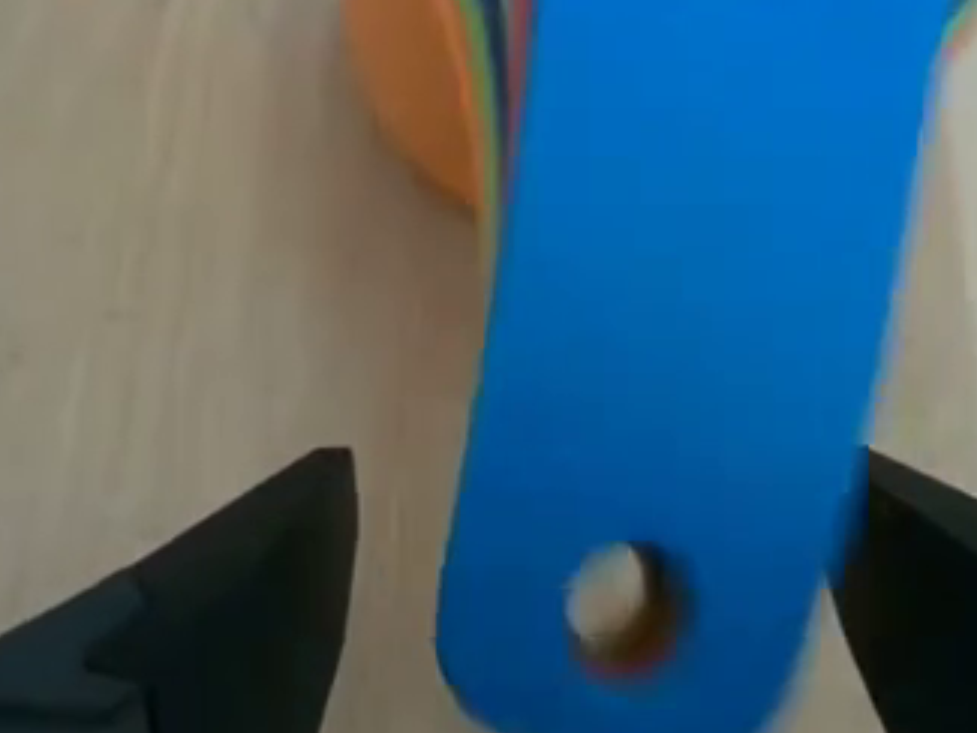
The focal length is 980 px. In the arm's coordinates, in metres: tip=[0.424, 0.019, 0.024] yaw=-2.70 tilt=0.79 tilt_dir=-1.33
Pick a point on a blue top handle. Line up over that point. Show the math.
Blue top handle: pixel (680, 343)
Spot straight below the gripper: (582, 483)
Offset right in the picture ≈ -0.004 m
Offset up in the picture ≈ 0.001 m
Picture right, in the arm's axes = (cos(yaw), sin(yaw)) = (cos(-2.70), sin(-2.70)) = (-0.904, -0.427)
Picture up, in the arm's axes = (-sin(yaw), cos(yaw)) = (0.427, -0.904)
Move = offset right × picture right + offset up × picture up = -0.004 × (-0.904, -0.427) + 0.001 × (0.427, -0.904) = (0.004, 0.001) m
Target = tip + move = (0.424, 0.019) + (0.004, 0.001) = (0.428, 0.020) m
Distance to move = √(0.004² + 0.001²) = 0.004 m
Lined up before the move (within 0.02 m)? 0.004 < 0.02, so yes
